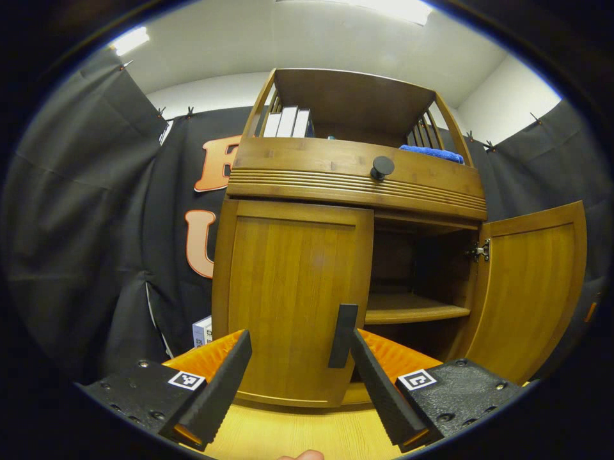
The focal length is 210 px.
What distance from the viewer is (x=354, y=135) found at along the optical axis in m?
0.799

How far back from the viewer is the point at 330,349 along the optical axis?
308mm

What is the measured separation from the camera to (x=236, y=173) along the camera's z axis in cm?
36.4

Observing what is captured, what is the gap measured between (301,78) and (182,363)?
0.866 meters

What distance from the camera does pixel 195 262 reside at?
772 mm

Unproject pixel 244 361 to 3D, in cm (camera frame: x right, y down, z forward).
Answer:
(-4.6, 11.1, 11.7)

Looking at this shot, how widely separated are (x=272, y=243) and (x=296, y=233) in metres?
0.045

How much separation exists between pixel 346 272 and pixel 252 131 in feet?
1.363

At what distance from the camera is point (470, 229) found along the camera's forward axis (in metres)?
0.339

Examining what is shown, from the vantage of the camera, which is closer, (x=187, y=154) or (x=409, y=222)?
(x=409, y=222)

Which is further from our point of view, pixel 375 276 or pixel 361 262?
pixel 375 276

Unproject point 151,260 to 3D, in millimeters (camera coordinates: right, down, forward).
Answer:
(-732, 162, 750)

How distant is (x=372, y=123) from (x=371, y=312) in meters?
0.838

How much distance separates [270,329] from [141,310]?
80.8cm

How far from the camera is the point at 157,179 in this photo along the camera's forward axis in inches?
31.51

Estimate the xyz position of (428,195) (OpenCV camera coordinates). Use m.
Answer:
(0.234, -0.076, 0.342)

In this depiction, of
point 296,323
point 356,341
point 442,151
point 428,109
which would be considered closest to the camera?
point 356,341

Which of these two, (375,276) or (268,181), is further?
(375,276)

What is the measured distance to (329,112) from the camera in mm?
735

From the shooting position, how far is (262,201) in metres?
0.352

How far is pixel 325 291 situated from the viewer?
0.328 meters

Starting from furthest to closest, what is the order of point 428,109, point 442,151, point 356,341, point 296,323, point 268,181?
point 428,109 > point 442,151 > point 268,181 > point 296,323 > point 356,341

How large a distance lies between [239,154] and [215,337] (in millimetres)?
414
